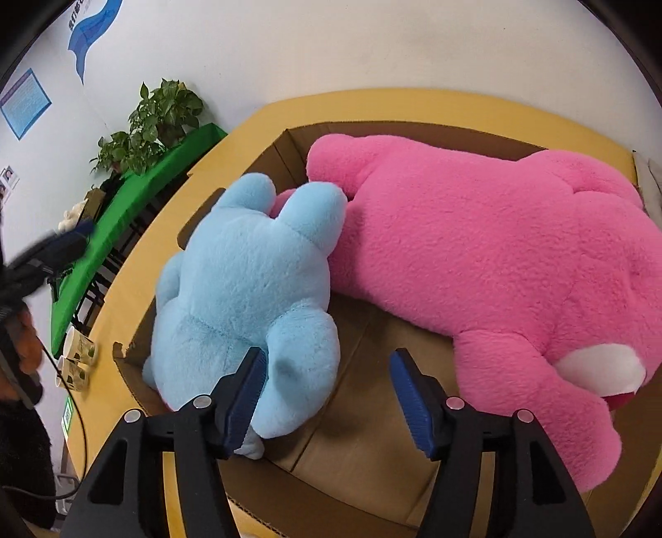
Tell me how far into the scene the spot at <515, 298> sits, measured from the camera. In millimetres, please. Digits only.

117

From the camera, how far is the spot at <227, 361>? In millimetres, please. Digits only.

140

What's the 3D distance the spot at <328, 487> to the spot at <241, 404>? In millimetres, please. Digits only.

143

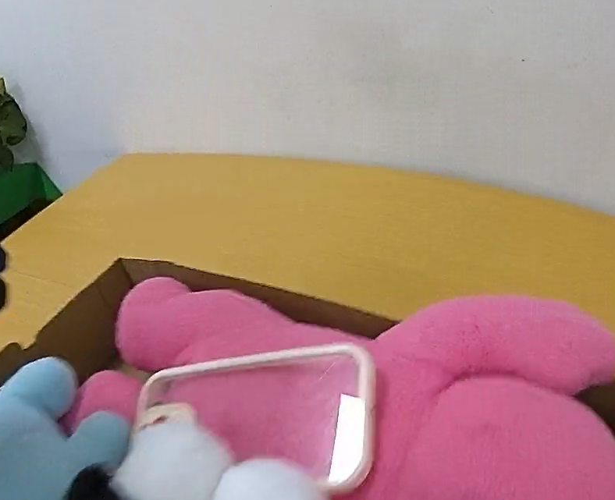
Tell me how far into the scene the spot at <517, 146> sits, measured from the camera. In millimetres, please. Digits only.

597

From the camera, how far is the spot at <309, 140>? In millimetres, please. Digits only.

753

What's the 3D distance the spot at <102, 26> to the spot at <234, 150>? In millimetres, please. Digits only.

371

